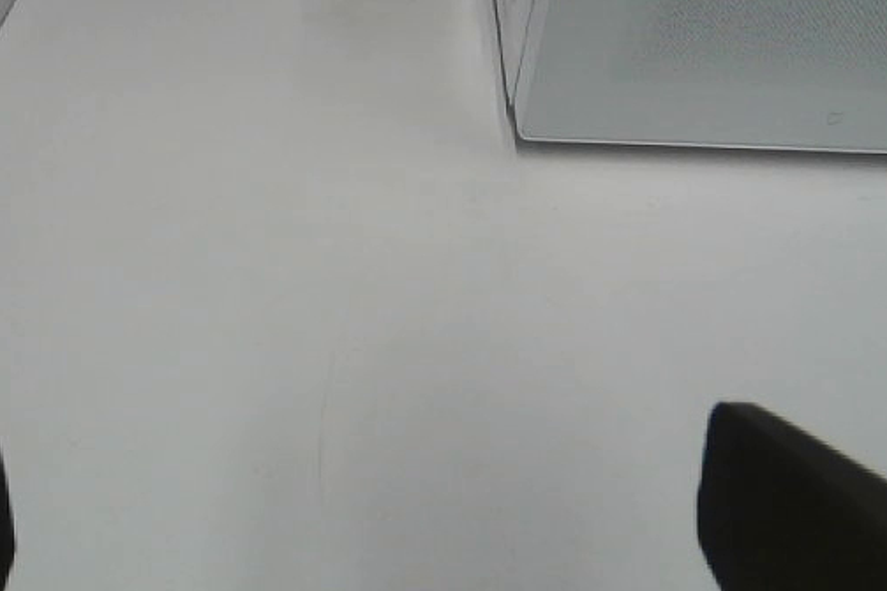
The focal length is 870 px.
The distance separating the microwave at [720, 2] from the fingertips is 41 cm.
